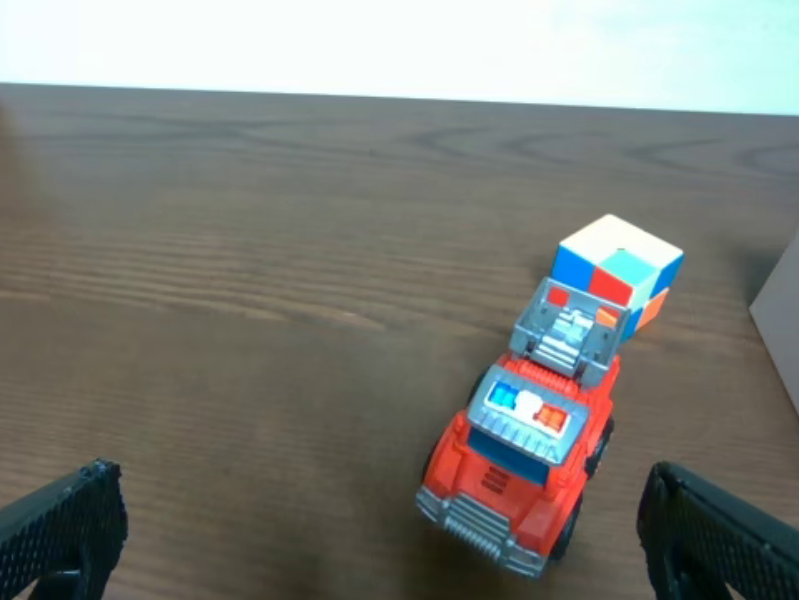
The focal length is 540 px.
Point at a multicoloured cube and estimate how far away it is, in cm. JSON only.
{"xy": [615, 260], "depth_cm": 29.4}
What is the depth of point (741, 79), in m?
0.53
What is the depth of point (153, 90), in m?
0.61
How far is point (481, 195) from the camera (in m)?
0.44
